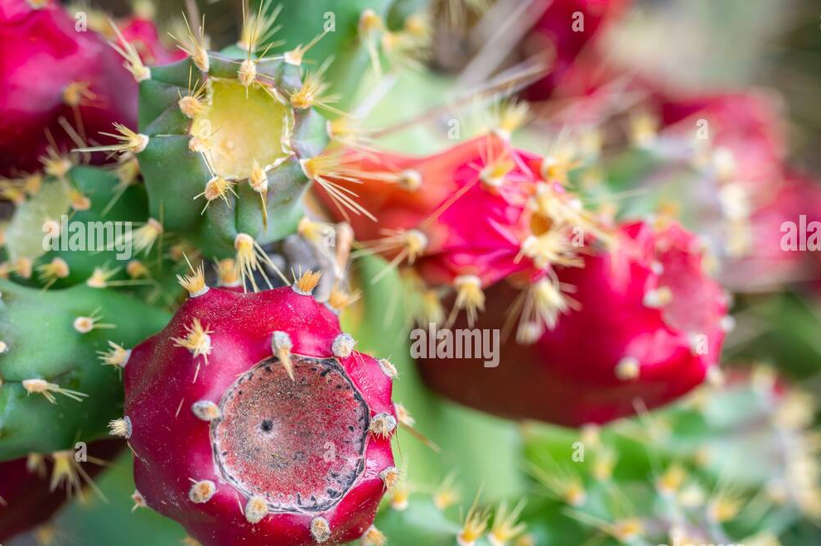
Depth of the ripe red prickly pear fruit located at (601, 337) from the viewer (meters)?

0.254 metres.

